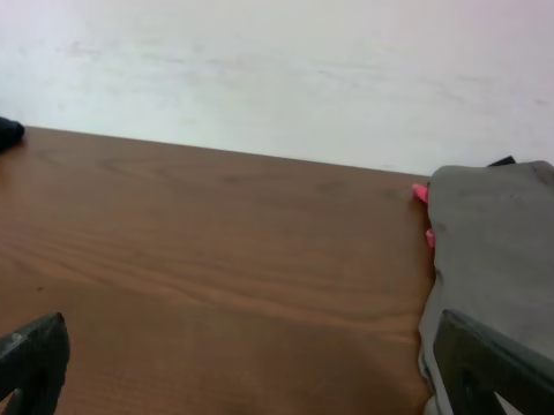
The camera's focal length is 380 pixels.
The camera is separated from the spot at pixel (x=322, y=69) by 55.1cm.
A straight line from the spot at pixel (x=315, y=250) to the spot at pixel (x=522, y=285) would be 19.0cm long.
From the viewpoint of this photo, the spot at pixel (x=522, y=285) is 35.4cm away.
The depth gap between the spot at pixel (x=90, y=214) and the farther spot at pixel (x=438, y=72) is 10.8cm.
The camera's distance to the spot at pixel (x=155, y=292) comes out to 33.4cm.
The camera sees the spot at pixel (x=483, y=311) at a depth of 32.2cm.
